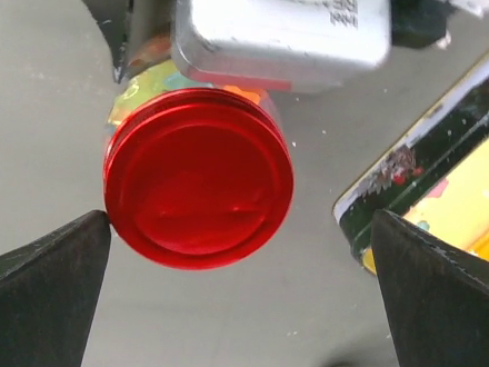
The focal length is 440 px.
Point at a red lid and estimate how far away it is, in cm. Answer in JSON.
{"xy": [198, 176], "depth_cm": 14.2}
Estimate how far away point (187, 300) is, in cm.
32.9
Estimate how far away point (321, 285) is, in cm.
33.9
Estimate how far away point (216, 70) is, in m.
0.088
